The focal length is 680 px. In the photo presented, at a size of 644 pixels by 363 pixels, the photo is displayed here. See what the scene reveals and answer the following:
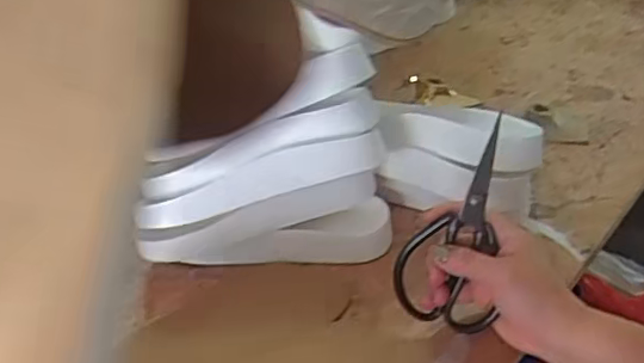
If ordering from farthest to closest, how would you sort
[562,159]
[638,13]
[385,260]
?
[638,13] → [562,159] → [385,260]

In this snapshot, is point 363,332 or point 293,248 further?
point 293,248

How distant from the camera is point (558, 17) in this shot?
107.9cm

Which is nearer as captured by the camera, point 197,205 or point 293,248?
point 197,205

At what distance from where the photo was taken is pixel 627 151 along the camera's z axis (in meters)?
0.758

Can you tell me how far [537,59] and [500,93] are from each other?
0.365 feet

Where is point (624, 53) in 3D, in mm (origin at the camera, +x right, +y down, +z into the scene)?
(423, -179, 956)

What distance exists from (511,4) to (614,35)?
7.24 inches

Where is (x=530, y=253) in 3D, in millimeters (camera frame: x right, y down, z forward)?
(160, 55, 525)

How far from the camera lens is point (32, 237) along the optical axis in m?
0.201

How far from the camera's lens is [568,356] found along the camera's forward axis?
502 mm

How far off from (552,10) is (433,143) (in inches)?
22.82

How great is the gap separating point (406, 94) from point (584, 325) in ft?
1.598

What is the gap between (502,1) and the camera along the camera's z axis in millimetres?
1130

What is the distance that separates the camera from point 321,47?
0.625 meters

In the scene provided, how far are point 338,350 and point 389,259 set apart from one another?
4.33 inches

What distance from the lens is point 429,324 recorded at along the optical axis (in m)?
0.562

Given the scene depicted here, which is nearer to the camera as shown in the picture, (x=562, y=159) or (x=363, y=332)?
(x=363, y=332)

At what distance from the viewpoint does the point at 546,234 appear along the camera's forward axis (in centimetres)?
64.8

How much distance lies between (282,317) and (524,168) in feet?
0.832

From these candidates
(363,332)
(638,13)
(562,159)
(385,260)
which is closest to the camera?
(363,332)

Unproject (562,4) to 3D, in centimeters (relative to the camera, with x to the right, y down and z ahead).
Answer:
(39.1, -28.8, 111.0)

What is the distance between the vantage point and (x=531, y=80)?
90.8cm
